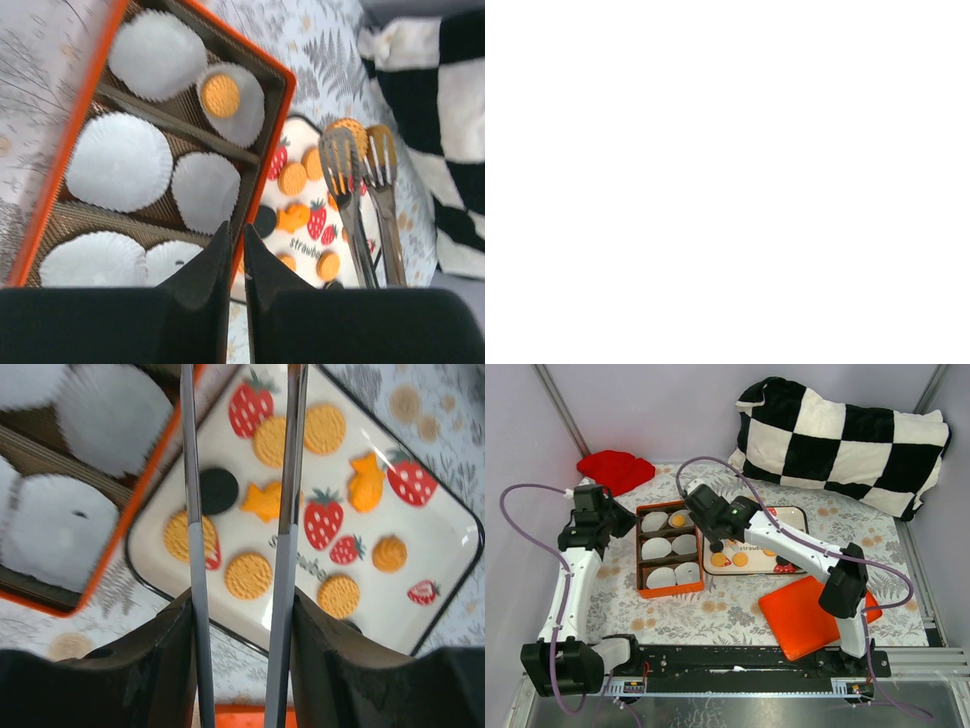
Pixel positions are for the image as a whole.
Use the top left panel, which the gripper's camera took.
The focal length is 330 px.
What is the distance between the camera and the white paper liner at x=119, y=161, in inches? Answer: around 12.6 in
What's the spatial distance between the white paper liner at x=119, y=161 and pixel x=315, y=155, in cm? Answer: around 28.1 cm
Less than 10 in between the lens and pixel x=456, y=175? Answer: nope
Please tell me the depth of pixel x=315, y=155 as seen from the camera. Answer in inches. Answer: around 18.9 in
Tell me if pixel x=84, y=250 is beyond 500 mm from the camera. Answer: nope
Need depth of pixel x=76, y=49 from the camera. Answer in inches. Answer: around 11.5 in
